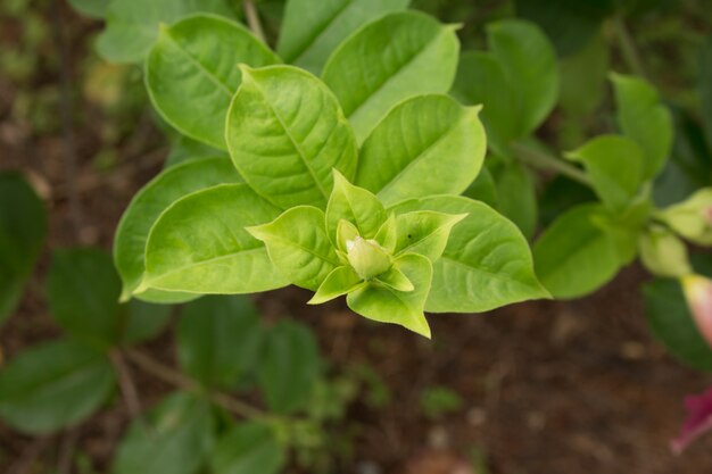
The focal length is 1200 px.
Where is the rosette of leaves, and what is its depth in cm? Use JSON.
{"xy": [323, 177], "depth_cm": 45.4}
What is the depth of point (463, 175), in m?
0.463
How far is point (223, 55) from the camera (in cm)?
49.0
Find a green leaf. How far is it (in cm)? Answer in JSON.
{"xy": [478, 259], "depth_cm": 45.4}
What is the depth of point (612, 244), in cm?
58.3
